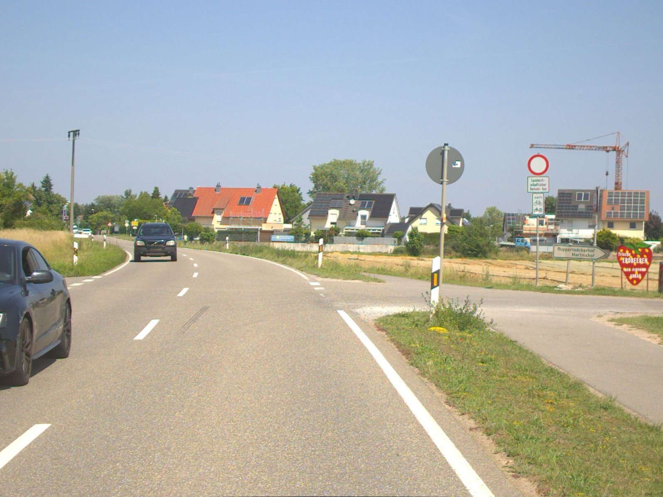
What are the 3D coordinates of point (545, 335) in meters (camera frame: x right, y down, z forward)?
(3.33, 1.35, 22.10)

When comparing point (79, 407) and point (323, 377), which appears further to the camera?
point (323, 377)

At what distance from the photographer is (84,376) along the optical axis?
46.4 ft

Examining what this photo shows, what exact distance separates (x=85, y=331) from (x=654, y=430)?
24.0 feet

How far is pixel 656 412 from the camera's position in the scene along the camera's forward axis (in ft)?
45.0

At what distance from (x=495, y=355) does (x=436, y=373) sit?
300 cm

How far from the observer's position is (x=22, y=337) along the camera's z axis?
45.1 feet

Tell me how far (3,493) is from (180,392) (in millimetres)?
4899

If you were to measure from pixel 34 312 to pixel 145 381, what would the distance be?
1334mm

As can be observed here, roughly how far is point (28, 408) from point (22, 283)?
10.4ft

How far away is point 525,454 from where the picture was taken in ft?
30.8

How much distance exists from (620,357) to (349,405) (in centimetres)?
816

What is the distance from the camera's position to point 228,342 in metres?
18.3

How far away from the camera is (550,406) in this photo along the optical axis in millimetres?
12678

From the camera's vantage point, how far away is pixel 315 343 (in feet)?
59.8

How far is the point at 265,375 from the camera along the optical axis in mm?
14376

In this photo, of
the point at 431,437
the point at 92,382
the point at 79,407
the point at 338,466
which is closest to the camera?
the point at 338,466

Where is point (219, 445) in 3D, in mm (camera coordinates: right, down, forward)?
(-781, 1366, 9905)

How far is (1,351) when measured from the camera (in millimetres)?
13613

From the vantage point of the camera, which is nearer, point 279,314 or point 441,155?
point 441,155

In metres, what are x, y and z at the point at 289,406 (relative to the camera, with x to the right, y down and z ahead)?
(-0.36, 1.32, 11.97)

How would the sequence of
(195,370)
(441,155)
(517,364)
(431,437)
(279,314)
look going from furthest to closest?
(279,314)
(441,155)
(517,364)
(195,370)
(431,437)

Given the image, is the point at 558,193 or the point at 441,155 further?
the point at 558,193
